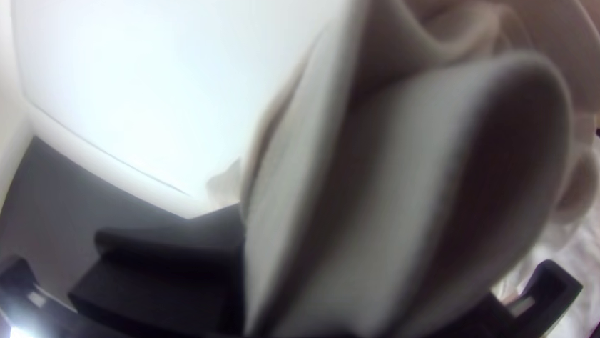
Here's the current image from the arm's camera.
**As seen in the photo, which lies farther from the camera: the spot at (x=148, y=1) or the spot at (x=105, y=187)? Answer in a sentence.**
Comparing the spot at (x=148, y=1) with the spot at (x=105, y=187), the object at greater depth is the spot at (x=105, y=187).

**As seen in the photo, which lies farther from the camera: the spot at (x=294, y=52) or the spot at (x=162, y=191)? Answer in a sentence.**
Comparing the spot at (x=294, y=52) with the spot at (x=162, y=191), the object at greater depth is the spot at (x=162, y=191).

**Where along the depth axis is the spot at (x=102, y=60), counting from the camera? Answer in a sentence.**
In camera coordinates, the spot at (x=102, y=60) has a depth of 0.514 m.

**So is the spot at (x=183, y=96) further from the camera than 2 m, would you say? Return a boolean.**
false

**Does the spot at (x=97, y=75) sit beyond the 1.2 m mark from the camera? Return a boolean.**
false

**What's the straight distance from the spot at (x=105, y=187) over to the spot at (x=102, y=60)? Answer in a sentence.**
The distance of the spot at (x=105, y=187) from the spot at (x=102, y=60) is about 1.287 m.

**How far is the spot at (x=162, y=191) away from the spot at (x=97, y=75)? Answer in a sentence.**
Going straight from the spot at (x=162, y=191) to the spot at (x=97, y=75) covers 0.871 m.

